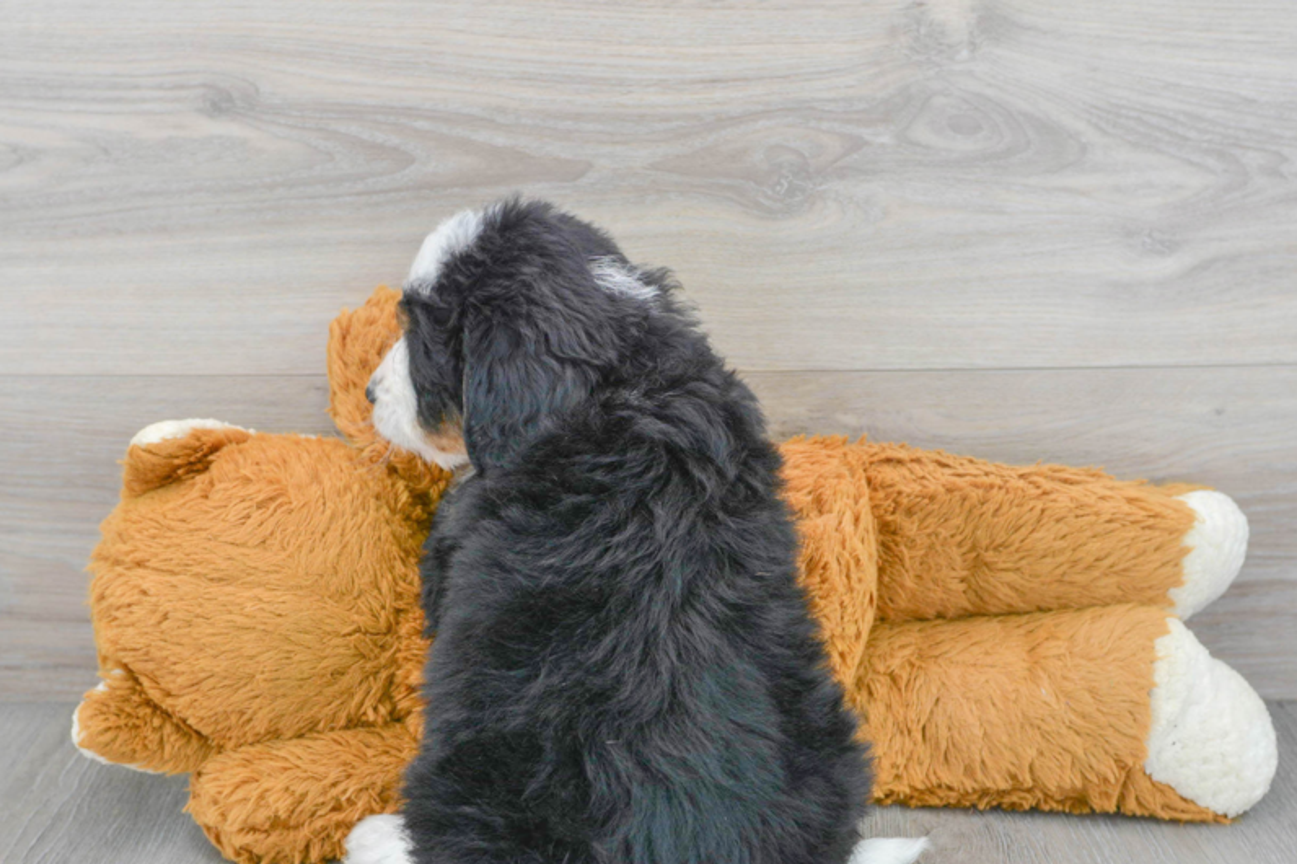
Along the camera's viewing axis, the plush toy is 68.5 centimetres out.
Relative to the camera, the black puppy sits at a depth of 53.7 centimetres.
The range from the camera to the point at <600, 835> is 53.2 centimetres.
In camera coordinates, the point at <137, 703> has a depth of 63.5 centimetres.
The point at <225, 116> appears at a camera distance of 67.5 centimetres.
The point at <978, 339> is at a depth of 70.0 centimetres.
